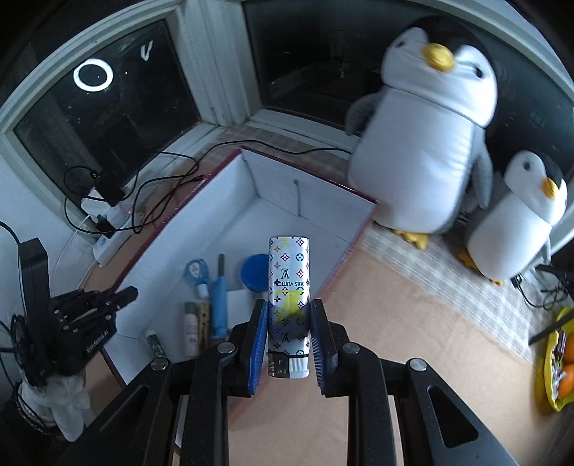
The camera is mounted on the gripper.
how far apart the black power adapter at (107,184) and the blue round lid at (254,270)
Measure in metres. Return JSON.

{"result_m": 0.313}

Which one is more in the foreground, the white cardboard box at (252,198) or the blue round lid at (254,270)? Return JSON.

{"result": "blue round lid"}

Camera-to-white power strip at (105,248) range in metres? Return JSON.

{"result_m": 0.313}

